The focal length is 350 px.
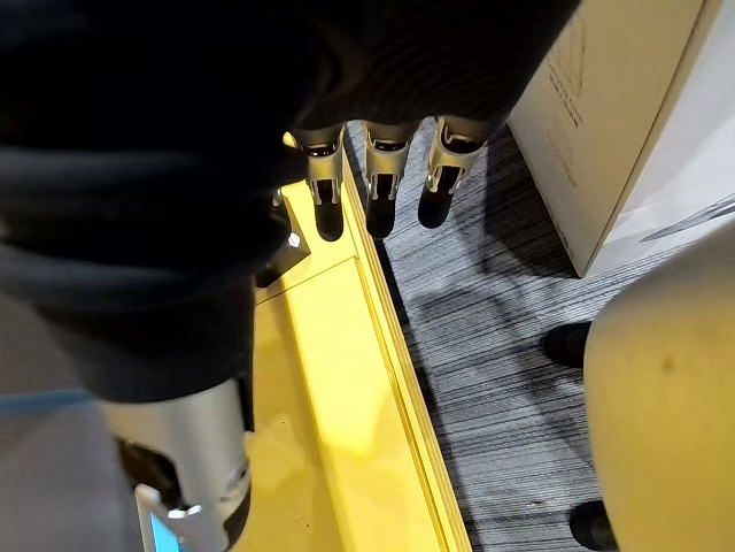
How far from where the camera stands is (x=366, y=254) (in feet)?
1.497

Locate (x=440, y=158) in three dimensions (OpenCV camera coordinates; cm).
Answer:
(2.8, -4.5, 12.0)

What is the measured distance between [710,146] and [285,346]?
1.406ft

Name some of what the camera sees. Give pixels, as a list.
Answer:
- pale box (620, 125)

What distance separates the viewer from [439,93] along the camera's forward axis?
2.70 inches

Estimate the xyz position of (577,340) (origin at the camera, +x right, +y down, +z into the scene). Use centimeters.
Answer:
(30.0, 7.2, 47.8)

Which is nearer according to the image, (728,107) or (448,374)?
(728,107)

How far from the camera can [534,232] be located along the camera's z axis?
1.758ft

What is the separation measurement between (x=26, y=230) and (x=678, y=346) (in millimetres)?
197

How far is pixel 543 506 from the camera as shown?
0.511 metres

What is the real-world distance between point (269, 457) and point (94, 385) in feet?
1.393

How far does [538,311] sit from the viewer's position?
529 mm

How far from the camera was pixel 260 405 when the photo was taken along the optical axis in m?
0.438

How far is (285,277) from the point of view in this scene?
489 millimetres

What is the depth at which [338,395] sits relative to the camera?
0.447m

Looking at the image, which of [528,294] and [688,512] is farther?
[528,294]

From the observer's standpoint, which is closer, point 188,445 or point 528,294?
point 188,445

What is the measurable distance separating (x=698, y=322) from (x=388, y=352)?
322 millimetres
